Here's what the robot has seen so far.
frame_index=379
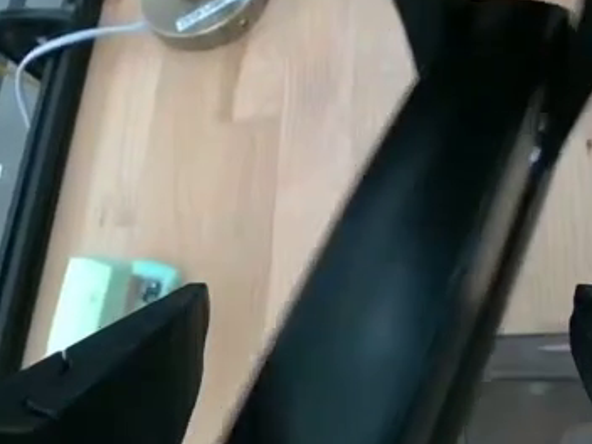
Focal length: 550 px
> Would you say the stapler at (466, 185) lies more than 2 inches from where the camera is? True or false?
true
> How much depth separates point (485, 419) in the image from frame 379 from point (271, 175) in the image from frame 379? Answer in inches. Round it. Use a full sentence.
Relative to the camera, point (271, 175) in the image from frame 379 is deeper than point (485, 419) in the image from frame 379 by 3 inches.
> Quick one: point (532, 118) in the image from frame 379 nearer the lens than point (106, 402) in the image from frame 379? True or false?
false
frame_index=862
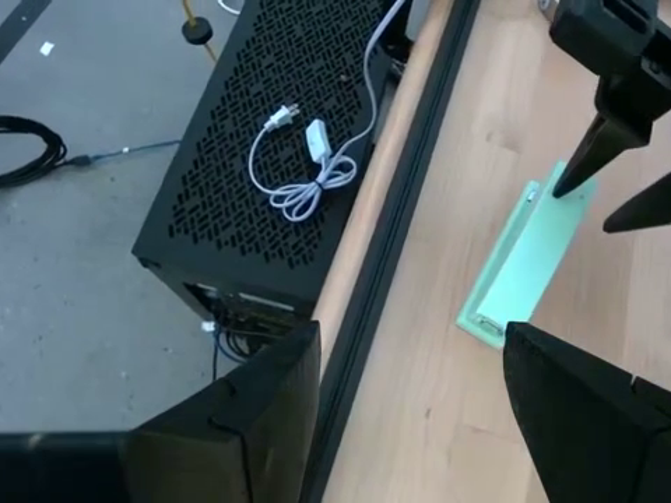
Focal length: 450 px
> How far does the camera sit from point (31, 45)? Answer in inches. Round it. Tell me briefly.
Point (31, 45) lies at roughly 53 inches from the camera.
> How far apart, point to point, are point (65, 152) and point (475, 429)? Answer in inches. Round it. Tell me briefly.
The estimated distance from point (475, 429) to point (65, 152) is 50 inches.
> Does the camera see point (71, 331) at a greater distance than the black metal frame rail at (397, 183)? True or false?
true
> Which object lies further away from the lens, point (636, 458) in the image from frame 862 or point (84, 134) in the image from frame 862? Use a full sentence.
Between point (84, 134) in the image from frame 862 and point (636, 458) in the image from frame 862, the one that lies farther from the camera is point (84, 134) in the image from frame 862.
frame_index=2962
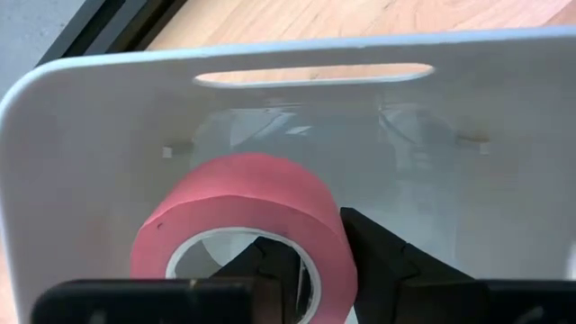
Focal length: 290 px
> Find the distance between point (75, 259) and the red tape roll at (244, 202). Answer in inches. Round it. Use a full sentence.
The distance from point (75, 259) to the red tape roll at (244, 202) is 2 inches.
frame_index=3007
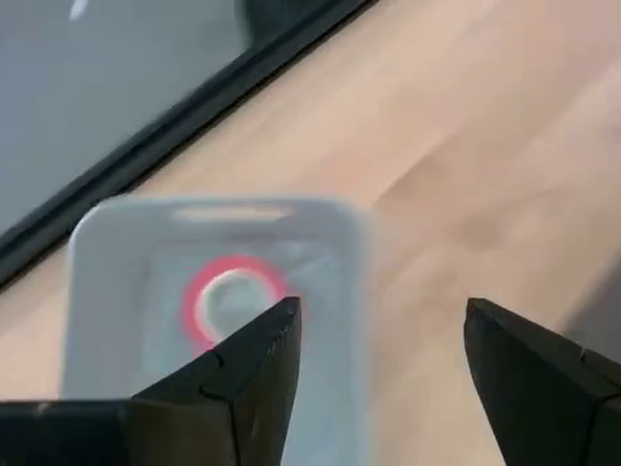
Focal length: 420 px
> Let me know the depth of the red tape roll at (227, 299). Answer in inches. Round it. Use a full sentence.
The camera is separated from the red tape roll at (227, 299) by 10 inches.
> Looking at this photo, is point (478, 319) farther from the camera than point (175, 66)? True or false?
false
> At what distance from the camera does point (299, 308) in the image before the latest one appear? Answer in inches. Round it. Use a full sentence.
Along the camera's viewing axis, point (299, 308) in the image before the latest one is 3 inches out.
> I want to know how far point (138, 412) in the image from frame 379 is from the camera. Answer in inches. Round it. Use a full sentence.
Relative to the camera, point (138, 412) in the image from frame 379 sits at a depth of 3 inches.
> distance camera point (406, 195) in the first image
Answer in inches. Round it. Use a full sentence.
The z-distance from the camera to point (406, 195) in the first image is 4 inches.
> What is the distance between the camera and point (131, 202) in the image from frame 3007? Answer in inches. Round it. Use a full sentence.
The depth of point (131, 202) in the image from frame 3007 is 8 inches.
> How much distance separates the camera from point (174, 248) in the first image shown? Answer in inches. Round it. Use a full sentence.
Point (174, 248) in the first image shown sits 13 inches from the camera.
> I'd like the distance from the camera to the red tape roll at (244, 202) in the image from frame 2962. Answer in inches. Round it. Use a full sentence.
The z-distance from the camera to the red tape roll at (244, 202) in the image from frame 2962 is 3 inches.
